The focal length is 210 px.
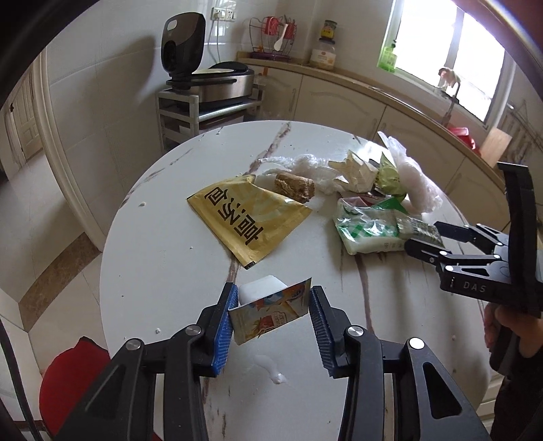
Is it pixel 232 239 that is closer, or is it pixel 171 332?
pixel 171 332

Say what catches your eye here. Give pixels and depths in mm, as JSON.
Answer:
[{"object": "small white cup", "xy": [259, 287], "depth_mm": 134}]

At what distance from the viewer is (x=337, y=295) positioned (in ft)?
0.59

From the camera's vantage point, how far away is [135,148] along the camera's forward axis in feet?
2.54

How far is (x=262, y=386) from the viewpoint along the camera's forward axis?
123 millimetres

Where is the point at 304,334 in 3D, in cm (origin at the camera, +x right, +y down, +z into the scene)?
(2.7, 7.7, 15.2)

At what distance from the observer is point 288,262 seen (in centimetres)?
19.4

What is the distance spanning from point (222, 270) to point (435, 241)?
9.78 inches

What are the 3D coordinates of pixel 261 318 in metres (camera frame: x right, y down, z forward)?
(-0.005, 0.044, 0.109)

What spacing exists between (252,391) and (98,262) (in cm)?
113.4

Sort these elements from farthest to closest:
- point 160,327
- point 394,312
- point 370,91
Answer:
point 370,91 → point 394,312 → point 160,327

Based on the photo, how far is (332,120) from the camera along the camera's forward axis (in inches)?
35.01

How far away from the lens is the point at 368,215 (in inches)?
8.77

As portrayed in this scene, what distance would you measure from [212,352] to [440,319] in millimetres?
242

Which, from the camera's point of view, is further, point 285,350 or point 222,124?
point 222,124

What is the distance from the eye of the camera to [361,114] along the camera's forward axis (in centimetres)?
79.1

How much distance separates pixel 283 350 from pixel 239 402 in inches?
2.06

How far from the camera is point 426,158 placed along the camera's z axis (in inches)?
28.42
